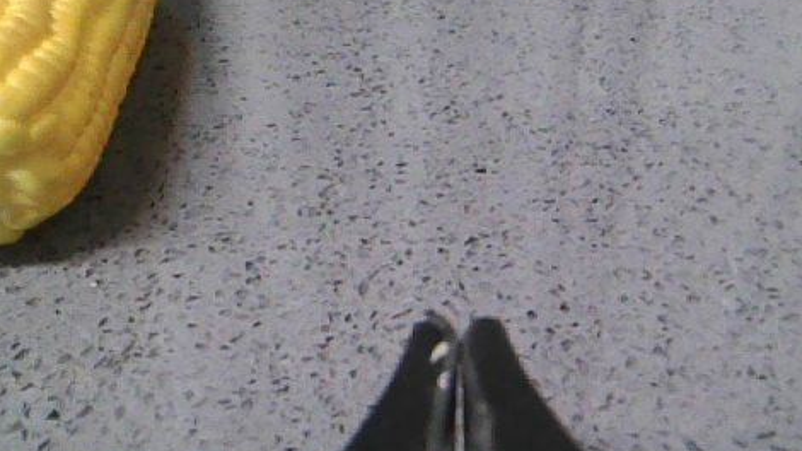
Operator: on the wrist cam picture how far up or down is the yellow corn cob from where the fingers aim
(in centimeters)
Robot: up 2.9 centimeters
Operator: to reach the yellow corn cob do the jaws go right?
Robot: no
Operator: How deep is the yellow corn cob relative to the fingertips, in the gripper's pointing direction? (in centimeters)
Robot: 7.5 centimeters
